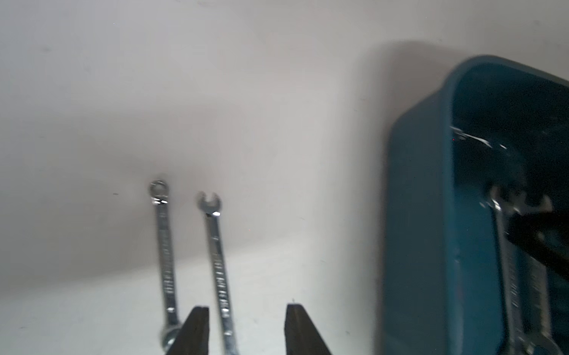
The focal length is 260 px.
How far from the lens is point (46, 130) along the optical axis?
14.1 cm

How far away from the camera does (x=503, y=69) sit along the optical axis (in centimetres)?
19.1

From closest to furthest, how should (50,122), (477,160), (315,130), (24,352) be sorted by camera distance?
1. (24,352)
2. (50,122)
3. (315,130)
4. (477,160)

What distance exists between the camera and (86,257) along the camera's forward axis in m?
0.139

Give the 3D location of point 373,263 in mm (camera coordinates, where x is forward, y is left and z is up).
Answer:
(203, -64, -60)

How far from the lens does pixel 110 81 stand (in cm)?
15.9

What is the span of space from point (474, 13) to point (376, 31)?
0.432ft

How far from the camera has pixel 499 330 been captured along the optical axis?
228 mm

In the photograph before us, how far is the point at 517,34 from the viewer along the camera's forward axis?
31.5 centimetres

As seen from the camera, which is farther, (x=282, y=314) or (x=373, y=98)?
(x=373, y=98)

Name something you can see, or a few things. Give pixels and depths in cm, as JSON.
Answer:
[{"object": "white tabletop", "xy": [46, 144], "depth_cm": 14.0}, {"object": "small wrench", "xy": [220, 282], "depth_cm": 16.2}]

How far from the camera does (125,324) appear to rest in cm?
14.0

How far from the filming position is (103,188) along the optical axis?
5.80 inches

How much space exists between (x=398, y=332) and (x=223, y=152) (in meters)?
0.157

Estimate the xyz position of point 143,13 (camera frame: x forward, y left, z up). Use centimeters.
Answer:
(17.5, 10.6, 11.5)

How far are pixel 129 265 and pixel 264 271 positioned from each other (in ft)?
0.283

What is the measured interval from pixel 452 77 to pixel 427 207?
0.078 meters

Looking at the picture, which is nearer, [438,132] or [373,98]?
[438,132]
